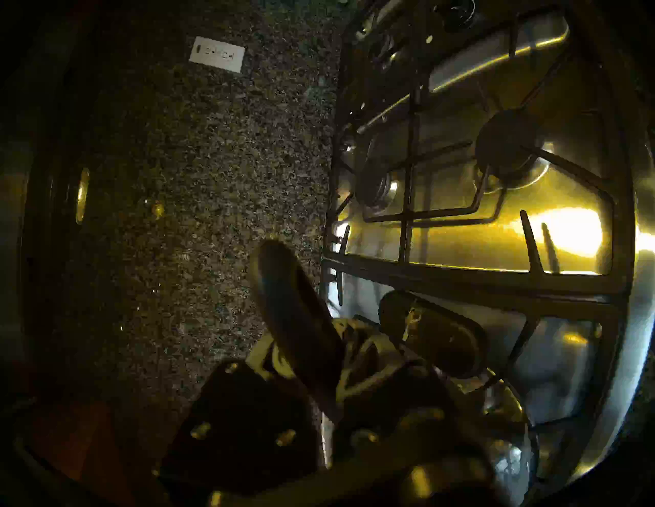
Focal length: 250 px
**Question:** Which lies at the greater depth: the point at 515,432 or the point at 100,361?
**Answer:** The point at 100,361, it's more distant.

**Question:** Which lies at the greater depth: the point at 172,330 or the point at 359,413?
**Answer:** The point at 172,330, it's more distant.

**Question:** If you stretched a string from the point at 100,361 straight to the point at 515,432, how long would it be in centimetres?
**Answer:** Around 64.2 cm.

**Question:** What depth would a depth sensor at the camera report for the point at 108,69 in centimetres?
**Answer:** Roughly 38.0 cm.

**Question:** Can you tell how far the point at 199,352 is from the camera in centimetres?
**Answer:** That's 49.4 cm.

